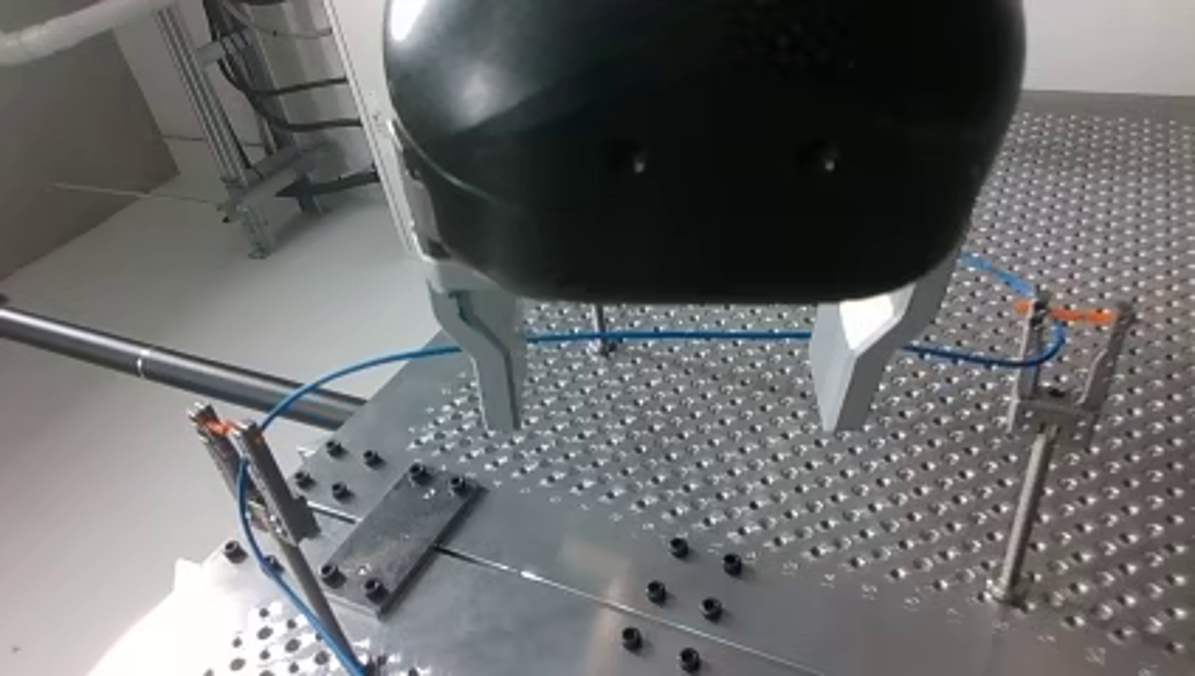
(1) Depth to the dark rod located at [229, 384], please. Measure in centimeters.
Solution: 68.7 centimeters
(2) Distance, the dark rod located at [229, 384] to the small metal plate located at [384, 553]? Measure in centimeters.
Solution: 28.7 centimeters
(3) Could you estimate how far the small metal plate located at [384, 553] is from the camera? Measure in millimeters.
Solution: 479 millimeters
